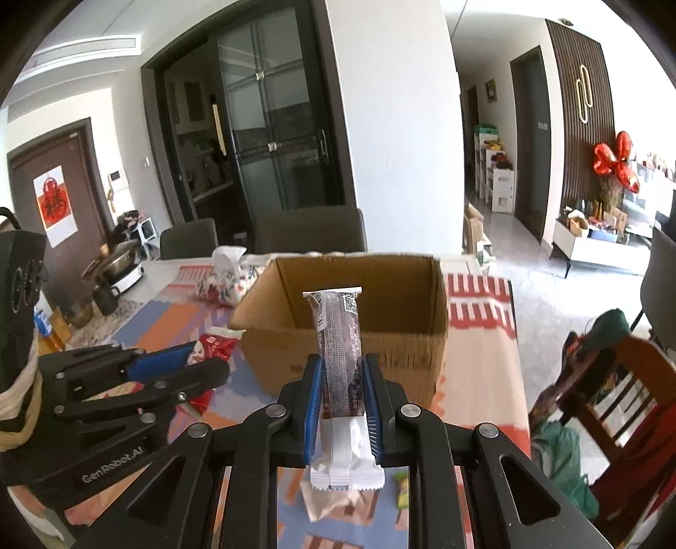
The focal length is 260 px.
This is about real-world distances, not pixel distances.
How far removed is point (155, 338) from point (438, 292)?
24.09 inches

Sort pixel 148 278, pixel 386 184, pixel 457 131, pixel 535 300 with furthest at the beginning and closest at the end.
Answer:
pixel 535 300
pixel 386 184
pixel 457 131
pixel 148 278

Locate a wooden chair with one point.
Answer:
(612,400)

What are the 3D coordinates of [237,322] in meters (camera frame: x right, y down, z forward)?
(-0.121, 0.036, 0.282)

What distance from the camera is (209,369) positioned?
0.119m

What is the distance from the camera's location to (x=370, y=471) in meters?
0.093

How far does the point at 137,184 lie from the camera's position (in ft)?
5.428

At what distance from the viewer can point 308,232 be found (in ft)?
2.553

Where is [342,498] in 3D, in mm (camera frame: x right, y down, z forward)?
(1, 205, 198)

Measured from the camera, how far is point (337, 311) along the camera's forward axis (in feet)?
0.411

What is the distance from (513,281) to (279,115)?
78.72 inches

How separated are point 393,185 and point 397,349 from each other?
1254mm

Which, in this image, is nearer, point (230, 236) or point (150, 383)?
point (150, 383)

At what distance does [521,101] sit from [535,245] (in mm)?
1829

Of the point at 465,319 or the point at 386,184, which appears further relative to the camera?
the point at 386,184

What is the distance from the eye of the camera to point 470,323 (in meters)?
0.419

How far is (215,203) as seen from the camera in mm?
2291

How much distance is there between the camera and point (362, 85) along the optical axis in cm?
100.8
